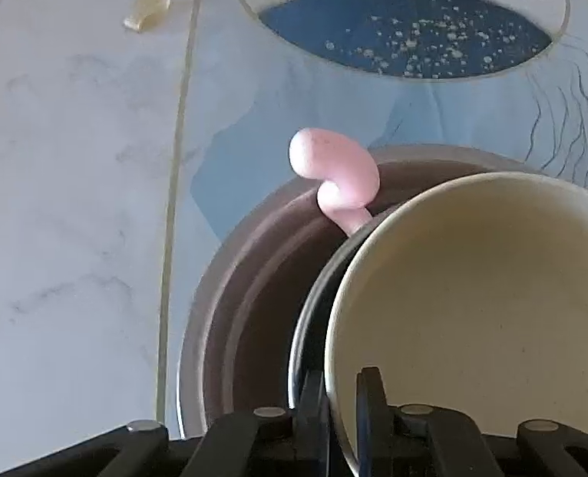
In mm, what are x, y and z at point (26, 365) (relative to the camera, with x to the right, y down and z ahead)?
(-129, 60, 251)

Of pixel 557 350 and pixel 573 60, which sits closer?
pixel 557 350

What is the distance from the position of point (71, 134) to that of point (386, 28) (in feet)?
0.670

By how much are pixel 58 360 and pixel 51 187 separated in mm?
99

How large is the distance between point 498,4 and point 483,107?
103mm

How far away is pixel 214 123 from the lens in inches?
12.31

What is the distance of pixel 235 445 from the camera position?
0.297 feet

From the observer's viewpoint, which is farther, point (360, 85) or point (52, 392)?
point (360, 85)

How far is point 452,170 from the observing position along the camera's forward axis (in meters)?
0.228

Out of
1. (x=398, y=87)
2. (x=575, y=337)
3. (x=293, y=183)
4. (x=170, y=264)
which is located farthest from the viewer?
(x=398, y=87)

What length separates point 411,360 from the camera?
6.46 inches

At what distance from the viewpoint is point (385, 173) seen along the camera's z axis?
225 millimetres

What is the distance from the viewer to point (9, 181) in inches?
11.85

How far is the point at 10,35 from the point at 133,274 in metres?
0.226

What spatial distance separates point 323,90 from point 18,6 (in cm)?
25.1

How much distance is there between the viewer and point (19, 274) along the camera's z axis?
10.75 inches

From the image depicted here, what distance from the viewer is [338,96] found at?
320mm

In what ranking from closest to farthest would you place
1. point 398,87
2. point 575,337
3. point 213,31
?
point 575,337, point 398,87, point 213,31

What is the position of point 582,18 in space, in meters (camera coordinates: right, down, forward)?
(0.204, -0.160, 0.355)

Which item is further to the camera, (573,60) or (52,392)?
(573,60)

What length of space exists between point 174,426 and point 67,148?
0.169 meters

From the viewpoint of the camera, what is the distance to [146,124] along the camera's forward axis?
315 millimetres

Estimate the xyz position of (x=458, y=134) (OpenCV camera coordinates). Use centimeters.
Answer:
(9.0, -5.8, 30.5)
